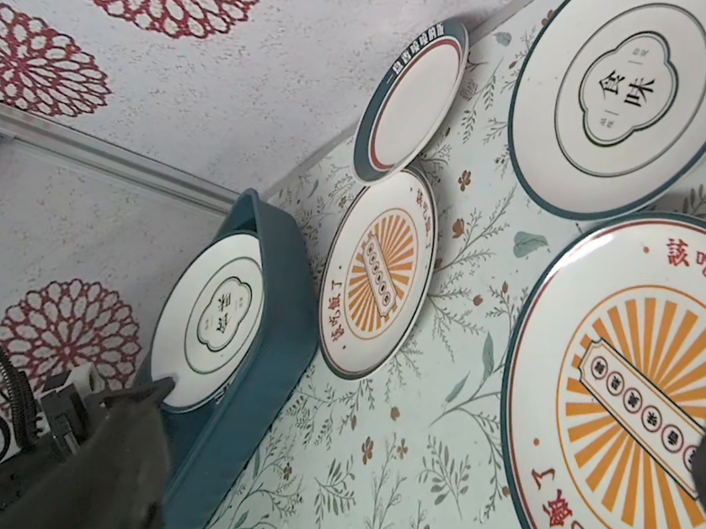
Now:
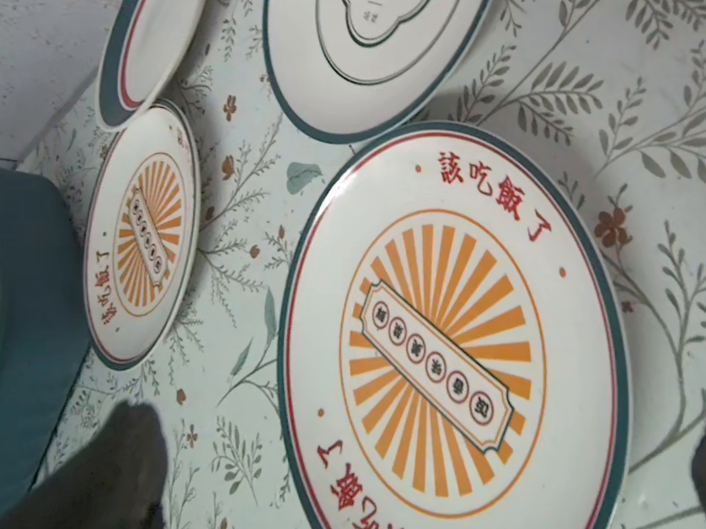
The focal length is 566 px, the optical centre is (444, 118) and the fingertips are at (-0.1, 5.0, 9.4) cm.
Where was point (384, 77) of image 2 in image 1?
[616, 172]
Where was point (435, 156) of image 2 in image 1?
[663, 241]
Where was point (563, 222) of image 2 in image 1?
out of view
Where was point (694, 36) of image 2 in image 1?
out of view
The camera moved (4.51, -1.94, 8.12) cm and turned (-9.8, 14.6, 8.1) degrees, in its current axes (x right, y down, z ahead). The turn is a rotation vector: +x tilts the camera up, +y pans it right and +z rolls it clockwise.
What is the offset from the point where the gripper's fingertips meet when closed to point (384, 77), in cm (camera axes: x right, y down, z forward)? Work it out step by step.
Match in image 1: (616, 172)
Lens distortion: small
Corrected for the turn = (616, 172) rotated by (9.8, -14.6, -8.1) degrees = (466, 61)
Parallax in x = 466 − 384 = 82 px
Pixels from centre = 466 − 444 = 22 px
Depth = (focal length × move right − pixels from centre × move ahead) / parallax = (566 × 4.51 − 22 × 8.12) / 82 = (2552.66 − 178.64) / 82 = 2374.02 / 82 = 29.0 cm
Right of the camera = (x − centre x) × depth / focal length = (384 − 444) × 29.0 / 566 = -3.1 cm
Down from the camera = (y − centre y) × depth / focal length = (77 − 118) × 29.0 / 566 = -2.1 cm
Offset = (right, down, depth) − fingertips = (-3.1, -2.1, 29.0) − (-0.1, 5.0, 9.4) = (-3.0, -7.1, 19.6) cm
Would the fingertips close on that exact spot? no
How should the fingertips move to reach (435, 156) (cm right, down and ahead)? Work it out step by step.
Match in image 1: (663, 241)
Lens distortion: small
Corrected for the turn = (663, 241) rotated by (9.8, -14.6, -8.1) degrees = (514, 118)
Parallax in x = 514 − 435 = 79 px
Pixels from centre = 514 − 444 = 70 px
Depth = (focal length × move right − pixels from centre × move ahead) / parallax = (566 × 4.51 − 70 × 8.12) / 79 = (2552.66 − 568.4) / 79 = 1984.26 / 79 = 25.1 cm
Right of the camera = (x − centre x) × depth / focal length = (435 − 444) × 25.1 / 566 = -0.4 cm
Down from the camera = (y − centre y) × depth / focal length = (156 − 118) × 25.1 / 566 = 1.7 cm
Offset = (right, down, depth) − fingertips = (-0.4, 1.7, 25.1) − (-0.1, 5.0, 9.4) = (-0.3, -3.3, 15.7) cm
Would the fingertips close on that exact spot? no
